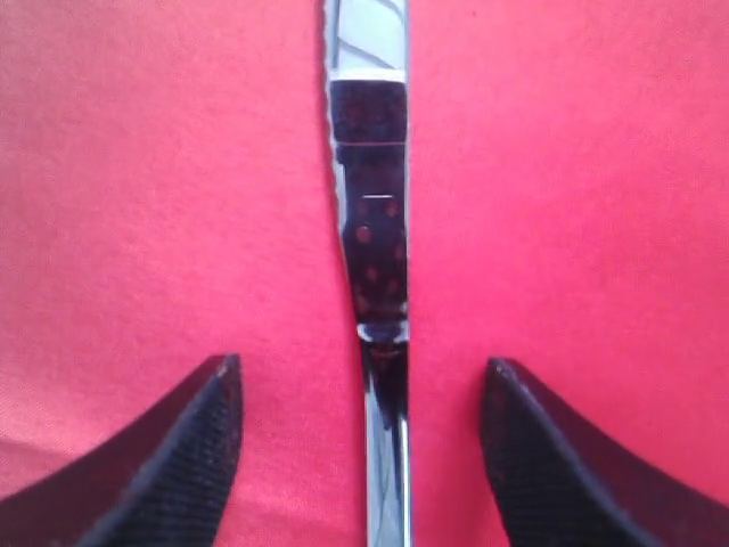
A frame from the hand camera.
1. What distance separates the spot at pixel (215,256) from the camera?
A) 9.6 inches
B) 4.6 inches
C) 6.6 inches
B
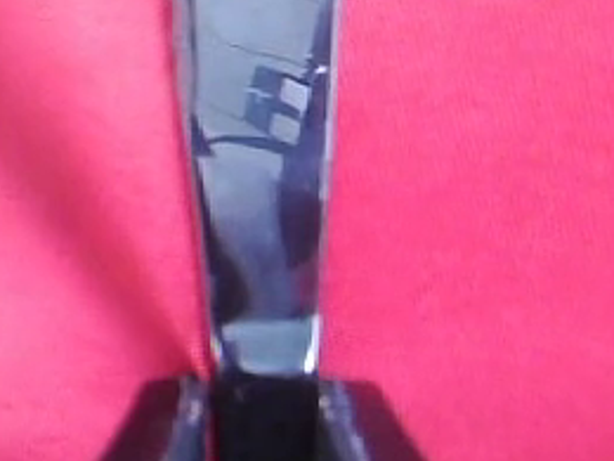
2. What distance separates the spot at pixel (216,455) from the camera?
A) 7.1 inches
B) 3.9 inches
B
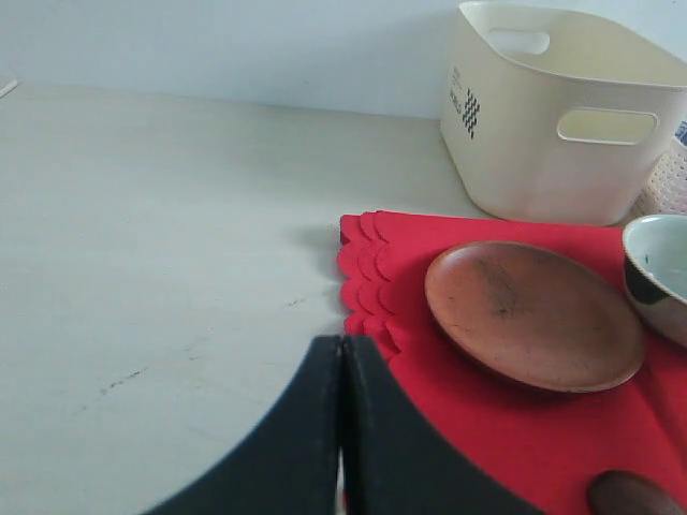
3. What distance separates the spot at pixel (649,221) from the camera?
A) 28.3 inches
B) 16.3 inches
B
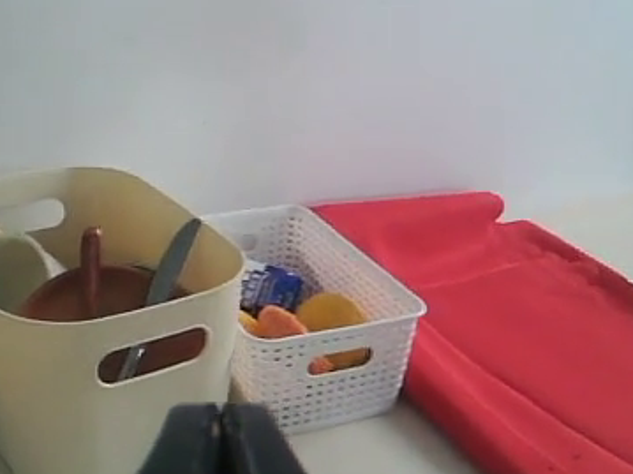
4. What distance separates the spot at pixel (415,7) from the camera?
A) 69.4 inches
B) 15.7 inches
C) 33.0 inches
C
